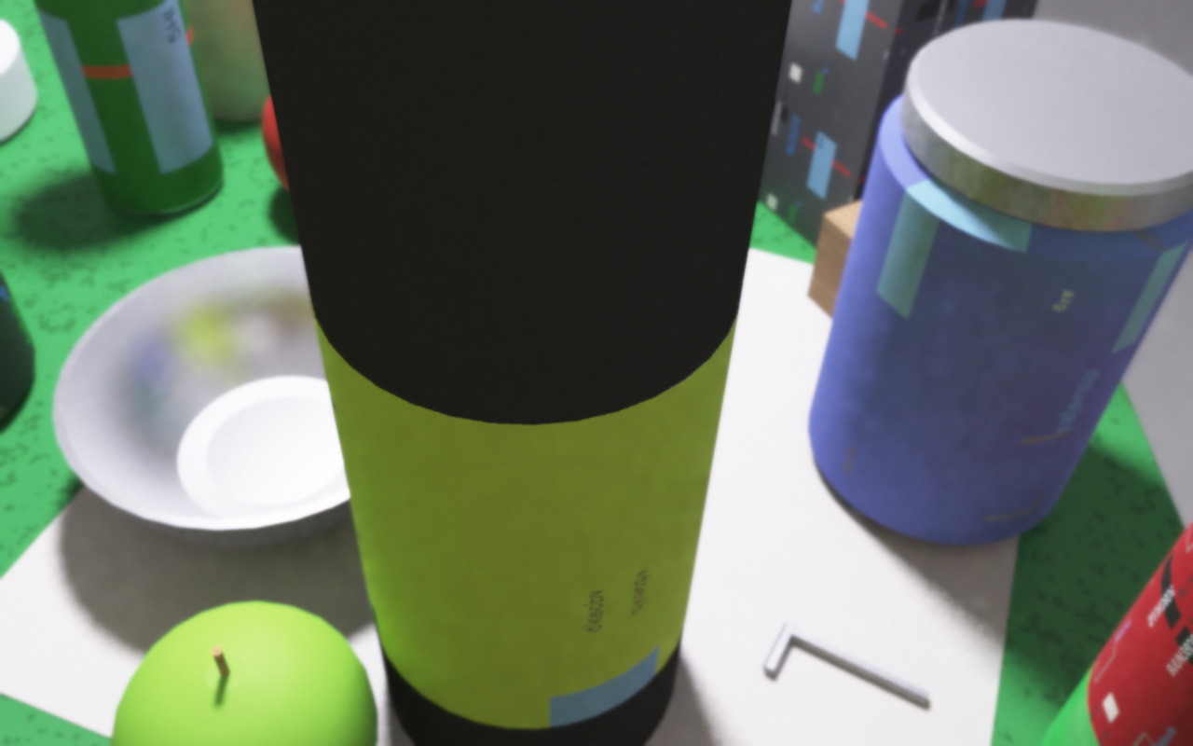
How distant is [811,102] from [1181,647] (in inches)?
10.38

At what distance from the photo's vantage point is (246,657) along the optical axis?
0.272 metres

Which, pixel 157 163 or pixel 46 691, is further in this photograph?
pixel 157 163

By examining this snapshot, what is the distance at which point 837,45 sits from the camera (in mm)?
423

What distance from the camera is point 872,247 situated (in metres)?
0.324

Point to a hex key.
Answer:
(839,657)

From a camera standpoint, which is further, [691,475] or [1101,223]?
[1101,223]

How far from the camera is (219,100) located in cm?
52.5

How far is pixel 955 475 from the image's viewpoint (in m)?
0.345

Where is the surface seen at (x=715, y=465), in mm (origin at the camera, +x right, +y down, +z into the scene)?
(42, 33, 397)

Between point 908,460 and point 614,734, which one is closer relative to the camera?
point 614,734

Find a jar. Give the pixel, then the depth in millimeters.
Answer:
[1001, 274], 291 millimeters

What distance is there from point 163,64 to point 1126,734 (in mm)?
396

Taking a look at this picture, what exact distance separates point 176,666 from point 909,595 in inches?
8.69

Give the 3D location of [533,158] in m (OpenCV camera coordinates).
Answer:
(-0.009, -0.030, 0.160)

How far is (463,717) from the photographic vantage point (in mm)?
285

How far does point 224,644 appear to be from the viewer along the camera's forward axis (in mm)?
275

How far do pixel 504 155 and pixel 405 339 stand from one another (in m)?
0.045

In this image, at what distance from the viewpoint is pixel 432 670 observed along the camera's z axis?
0.901ft
